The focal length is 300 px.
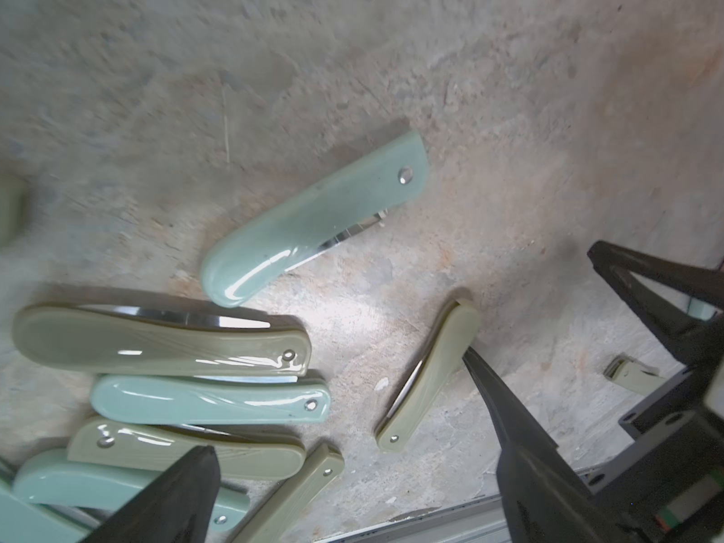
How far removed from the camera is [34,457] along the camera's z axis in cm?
11.2

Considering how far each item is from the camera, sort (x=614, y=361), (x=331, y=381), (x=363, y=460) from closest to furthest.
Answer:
(x=331, y=381) < (x=363, y=460) < (x=614, y=361)

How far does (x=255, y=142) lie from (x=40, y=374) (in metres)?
0.109

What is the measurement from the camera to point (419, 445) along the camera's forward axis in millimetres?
203

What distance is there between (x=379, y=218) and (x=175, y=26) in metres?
0.085

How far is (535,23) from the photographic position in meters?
0.126

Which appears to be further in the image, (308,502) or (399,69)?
(308,502)

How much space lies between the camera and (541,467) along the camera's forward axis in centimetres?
7.6

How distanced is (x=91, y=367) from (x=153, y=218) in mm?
52

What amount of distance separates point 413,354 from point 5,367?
0.165 metres

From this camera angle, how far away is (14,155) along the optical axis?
8.5cm

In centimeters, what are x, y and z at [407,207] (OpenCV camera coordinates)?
(2.0, -2.6, 13.5)

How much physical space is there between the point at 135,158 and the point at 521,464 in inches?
5.48

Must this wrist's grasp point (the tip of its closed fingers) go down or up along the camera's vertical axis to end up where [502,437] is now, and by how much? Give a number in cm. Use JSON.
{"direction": "down", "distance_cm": 2.1}

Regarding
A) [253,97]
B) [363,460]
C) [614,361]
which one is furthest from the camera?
[614,361]

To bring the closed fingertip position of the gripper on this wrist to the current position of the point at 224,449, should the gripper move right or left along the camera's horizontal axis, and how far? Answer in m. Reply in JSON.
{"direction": "left", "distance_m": 0.062}

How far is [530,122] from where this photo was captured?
0.465 feet

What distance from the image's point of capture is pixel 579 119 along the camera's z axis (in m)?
0.151

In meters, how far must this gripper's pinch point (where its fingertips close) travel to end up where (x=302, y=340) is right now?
0.053

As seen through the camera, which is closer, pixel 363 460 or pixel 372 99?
pixel 372 99

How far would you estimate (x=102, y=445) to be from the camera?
4.52 inches

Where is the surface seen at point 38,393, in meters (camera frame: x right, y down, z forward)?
(-0.118, 0.042, 0.108)

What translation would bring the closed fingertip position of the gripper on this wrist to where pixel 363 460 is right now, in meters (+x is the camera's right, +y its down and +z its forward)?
(0.001, 0.058, 0.095)

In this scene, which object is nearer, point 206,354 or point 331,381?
point 206,354

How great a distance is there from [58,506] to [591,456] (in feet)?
1.427

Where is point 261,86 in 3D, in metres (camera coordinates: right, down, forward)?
(-0.033, -0.056, 0.101)

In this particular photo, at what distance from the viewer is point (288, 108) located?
10.6 centimetres
